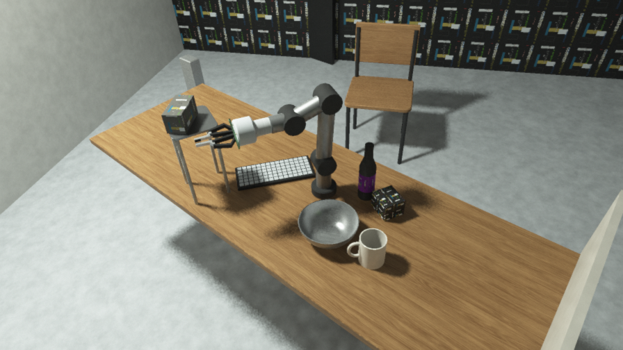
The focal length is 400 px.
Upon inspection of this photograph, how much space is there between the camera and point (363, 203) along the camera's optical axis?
1.452 metres

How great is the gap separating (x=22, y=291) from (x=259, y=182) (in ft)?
5.328

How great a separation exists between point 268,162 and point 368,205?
44.6 cm

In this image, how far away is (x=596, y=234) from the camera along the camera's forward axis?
112.2 centimetres

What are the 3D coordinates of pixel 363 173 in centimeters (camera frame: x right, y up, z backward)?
(17.8, 0.6, -138.1)

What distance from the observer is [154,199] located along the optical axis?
2687 mm

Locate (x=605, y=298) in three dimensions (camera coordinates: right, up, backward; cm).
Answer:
(147.7, -62.4, -202.1)

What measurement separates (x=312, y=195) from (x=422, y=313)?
0.573 metres

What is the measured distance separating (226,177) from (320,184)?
34.4 centimetres

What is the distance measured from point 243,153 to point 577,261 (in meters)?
1.250

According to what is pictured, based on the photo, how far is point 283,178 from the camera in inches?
60.84

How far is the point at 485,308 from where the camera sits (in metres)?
1.121

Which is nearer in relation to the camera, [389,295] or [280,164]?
[389,295]

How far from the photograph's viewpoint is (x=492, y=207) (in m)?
2.521

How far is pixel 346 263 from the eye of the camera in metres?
1.254

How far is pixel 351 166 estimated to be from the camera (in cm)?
161.1

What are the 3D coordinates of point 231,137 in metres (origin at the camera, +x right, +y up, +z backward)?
(-0.242, 0.112, -1.213)

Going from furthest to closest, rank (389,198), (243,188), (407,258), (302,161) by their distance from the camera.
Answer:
(302,161)
(243,188)
(389,198)
(407,258)

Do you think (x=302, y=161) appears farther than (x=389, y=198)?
Yes

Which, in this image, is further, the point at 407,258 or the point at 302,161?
the point at 302,161

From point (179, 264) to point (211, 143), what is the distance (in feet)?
4.344

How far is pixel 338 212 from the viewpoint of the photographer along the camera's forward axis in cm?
137.4

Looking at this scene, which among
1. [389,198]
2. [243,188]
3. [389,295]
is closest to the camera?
[389,295]
